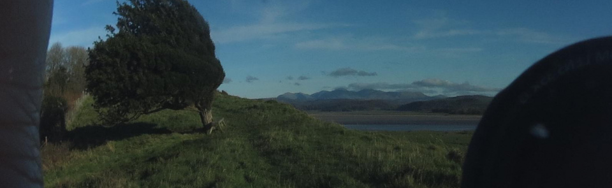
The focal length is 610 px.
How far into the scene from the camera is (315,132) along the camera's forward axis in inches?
817

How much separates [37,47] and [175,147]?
54.7 ft

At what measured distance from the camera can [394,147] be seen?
1555 cm

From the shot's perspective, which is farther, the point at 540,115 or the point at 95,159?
the point at 95,159

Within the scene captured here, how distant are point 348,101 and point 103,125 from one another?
16.3 meters

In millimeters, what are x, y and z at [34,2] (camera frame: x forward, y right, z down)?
(2969, -1327, -446)

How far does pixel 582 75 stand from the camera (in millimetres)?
1898

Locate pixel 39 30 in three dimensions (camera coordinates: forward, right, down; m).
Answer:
(3.02, -1.32, -0.31)

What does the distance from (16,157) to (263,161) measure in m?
10.8

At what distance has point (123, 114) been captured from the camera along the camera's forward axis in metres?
24.1

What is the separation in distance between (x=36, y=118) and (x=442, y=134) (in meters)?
20.2

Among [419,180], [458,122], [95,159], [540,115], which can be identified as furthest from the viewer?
[458,122]

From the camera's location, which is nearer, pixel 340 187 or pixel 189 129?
pixel 340 187

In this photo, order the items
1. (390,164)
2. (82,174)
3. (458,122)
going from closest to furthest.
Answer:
1. (390,164)
2. (82,174)
3. (458,122)

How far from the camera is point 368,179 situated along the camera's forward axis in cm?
987

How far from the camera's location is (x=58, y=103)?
31859 mm

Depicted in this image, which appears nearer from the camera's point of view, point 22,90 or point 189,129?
point 22,90

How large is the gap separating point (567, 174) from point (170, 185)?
9156mm

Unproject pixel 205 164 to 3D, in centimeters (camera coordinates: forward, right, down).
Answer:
(1234, -204, 144)

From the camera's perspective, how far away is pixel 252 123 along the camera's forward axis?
29156 mm

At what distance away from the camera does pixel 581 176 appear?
1914 millimetres

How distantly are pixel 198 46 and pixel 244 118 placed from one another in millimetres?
7027

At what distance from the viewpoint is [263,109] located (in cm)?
3425
